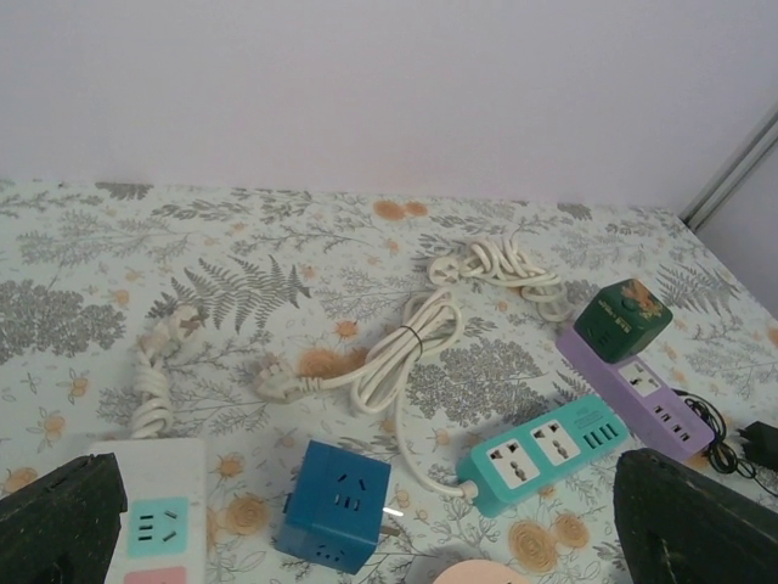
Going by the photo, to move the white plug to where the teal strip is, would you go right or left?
right

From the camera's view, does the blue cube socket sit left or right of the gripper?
left

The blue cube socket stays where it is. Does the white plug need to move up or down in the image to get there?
down

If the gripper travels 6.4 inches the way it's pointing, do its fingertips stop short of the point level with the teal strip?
yes

